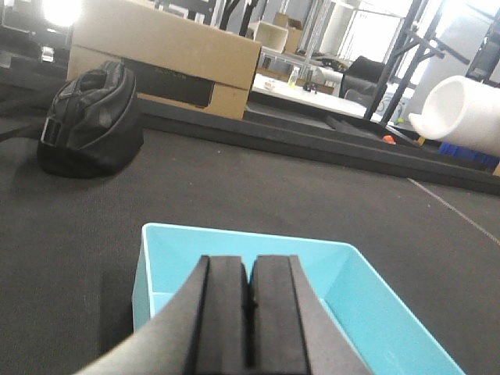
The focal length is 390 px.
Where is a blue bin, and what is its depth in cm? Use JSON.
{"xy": [391, 313], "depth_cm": 48.6}
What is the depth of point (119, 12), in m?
0.957
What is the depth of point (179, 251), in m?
0.490
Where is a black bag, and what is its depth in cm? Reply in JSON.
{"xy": [90, 117], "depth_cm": 68.2}
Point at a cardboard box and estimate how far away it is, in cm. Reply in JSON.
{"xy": [165, 55], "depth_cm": 103.2}
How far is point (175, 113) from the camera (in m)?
1.085
